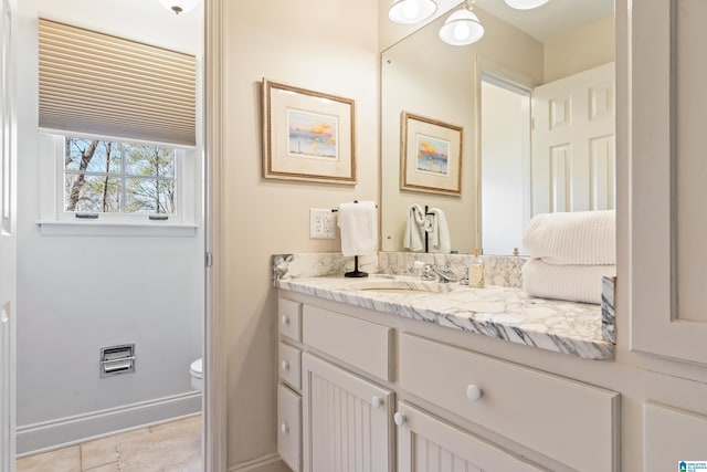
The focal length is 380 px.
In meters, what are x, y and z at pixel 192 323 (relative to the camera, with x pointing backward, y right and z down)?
(-2.35, -0.99, 0.54)

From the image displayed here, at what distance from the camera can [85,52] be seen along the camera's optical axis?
1977 mm

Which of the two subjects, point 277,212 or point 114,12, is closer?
point 277,212

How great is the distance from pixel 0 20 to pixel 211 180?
2.28ft

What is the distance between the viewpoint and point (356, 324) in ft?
3.69

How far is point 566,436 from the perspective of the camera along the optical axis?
0.64 metres

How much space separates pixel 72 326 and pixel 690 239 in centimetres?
249

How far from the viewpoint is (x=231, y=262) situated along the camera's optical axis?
4.97ft

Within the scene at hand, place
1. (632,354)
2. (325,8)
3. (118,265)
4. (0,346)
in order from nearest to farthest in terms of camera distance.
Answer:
(632,354) < (0,346) < (325,8) < (118,265)

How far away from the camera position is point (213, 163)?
4.79 feet

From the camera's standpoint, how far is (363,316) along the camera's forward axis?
1.11 m

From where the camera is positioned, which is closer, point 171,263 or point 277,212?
point 277,212

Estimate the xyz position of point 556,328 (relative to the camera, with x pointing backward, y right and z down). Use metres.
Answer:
(-0.68, 0.36, 0.16)

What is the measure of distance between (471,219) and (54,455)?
228 centimetres

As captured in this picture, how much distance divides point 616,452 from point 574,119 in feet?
3.16

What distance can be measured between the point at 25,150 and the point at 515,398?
240 centimetres

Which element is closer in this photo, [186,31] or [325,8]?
[325,8]

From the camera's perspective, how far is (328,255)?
1735 millimetres

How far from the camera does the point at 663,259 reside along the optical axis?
0.52m

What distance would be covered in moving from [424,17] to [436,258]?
1.05m

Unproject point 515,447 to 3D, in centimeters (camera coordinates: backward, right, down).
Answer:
(-72, 31, 40)

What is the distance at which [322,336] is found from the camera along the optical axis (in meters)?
1.28

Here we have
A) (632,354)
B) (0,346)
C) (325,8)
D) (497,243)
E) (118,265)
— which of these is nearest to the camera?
(632,354)
